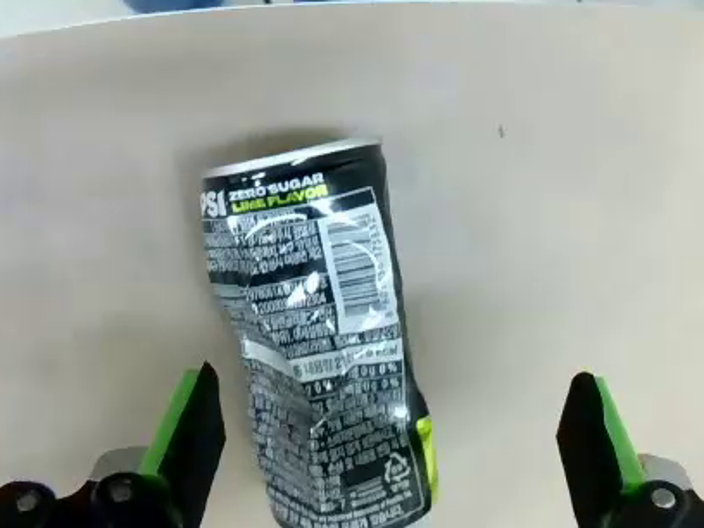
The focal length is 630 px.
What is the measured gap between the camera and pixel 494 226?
0.213 meters

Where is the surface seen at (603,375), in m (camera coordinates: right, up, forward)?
(0.099, -0.045, 0.232)

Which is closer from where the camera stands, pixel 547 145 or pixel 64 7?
pixel 547 145

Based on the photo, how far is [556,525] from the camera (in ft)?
0.782

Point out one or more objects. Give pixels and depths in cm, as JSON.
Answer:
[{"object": "off-centre black can", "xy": [309, 330], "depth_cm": 15.6}]

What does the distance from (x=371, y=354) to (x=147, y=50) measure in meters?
0.116

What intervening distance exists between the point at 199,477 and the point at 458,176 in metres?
0.132

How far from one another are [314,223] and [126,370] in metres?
0.088

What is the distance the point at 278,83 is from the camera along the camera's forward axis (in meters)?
0.192

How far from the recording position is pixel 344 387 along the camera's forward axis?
15.8 centimetres

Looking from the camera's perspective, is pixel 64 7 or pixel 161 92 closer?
pixel 161 92

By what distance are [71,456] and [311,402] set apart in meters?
0.097

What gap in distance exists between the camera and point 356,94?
0.198 metres

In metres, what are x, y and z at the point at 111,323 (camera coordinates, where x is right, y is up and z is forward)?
(-0.077, -0.020, 0.190)

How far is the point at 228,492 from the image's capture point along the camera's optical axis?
0.675ft

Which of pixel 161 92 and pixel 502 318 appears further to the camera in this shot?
pixel 502 318

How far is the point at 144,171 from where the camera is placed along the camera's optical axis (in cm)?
18.7

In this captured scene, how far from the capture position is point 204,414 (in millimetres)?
127
